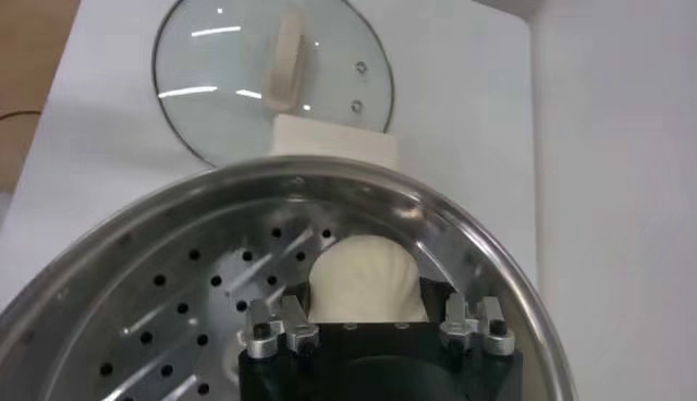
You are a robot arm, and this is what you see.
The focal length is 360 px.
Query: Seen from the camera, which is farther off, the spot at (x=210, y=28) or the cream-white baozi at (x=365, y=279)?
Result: the spot at (x=210, y=28)
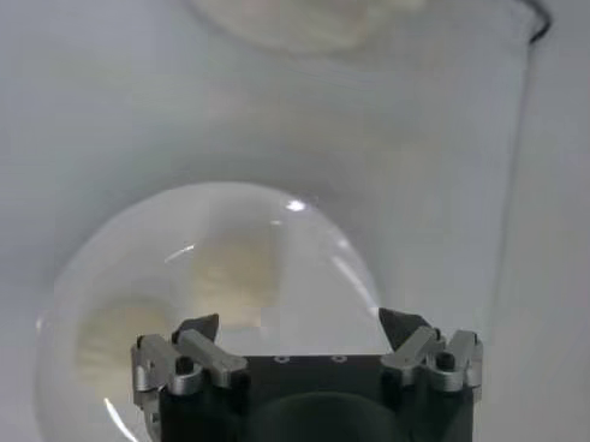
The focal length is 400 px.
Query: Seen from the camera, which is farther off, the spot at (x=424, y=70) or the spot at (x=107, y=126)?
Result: the spot at (x=424, y=70)
